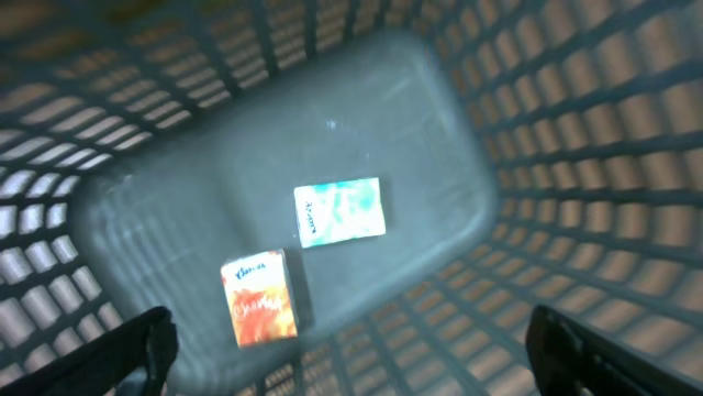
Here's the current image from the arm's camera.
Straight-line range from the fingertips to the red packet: 22.6 cm.
